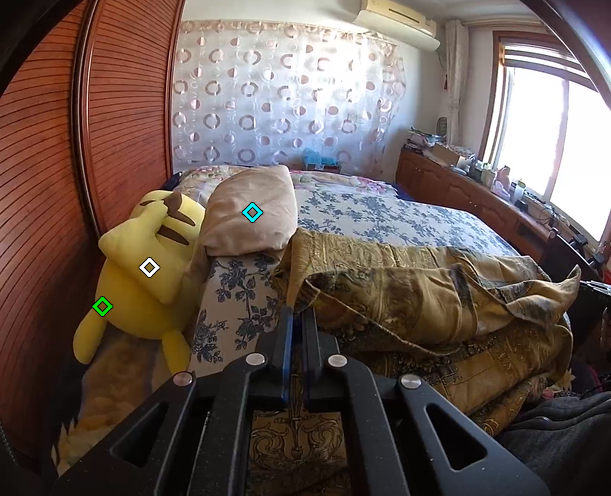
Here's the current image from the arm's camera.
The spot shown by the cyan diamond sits 1.0ft from the camera.
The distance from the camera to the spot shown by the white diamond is 1.1ft.
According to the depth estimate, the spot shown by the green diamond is 1.0ft from the camera.
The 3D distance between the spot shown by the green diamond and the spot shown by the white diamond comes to 0.4ft.
